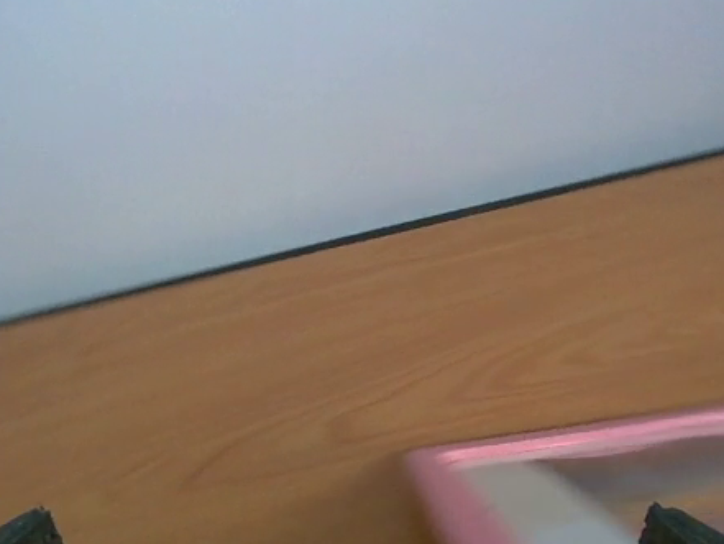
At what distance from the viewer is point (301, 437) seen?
448 mm

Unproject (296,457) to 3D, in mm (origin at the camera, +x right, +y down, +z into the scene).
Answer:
(-46, 128, 436)

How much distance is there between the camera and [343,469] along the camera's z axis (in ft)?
1.40

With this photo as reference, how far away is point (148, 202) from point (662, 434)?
432mm

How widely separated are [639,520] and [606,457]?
1.79 inches

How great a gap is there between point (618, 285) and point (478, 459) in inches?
8.53

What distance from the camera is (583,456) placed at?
420mm

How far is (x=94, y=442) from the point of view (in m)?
0.46

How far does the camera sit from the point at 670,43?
2.000 ft

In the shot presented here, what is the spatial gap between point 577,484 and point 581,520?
0.03m

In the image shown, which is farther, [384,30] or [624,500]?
[384,30]

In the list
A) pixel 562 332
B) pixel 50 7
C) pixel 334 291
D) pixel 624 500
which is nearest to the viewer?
pixel 624 500

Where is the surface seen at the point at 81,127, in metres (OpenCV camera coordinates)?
(-0.213, -0.109, 0.485)

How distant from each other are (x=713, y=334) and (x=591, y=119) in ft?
0.80

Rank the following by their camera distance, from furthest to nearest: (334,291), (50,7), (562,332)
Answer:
1. (334,291)
2. (562,332)
3. (50,7)

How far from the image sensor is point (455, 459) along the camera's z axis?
0.42 m

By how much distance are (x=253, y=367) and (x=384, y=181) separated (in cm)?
21.8

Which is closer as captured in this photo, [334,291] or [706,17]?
[334,291]

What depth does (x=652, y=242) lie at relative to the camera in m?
0.59

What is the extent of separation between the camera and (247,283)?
1.894 feet

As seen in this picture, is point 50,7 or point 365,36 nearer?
point 50,7

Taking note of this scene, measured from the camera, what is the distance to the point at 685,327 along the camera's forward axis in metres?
0.50

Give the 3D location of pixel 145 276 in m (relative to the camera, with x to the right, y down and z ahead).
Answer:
(-0.200, 0.005, 0.588)
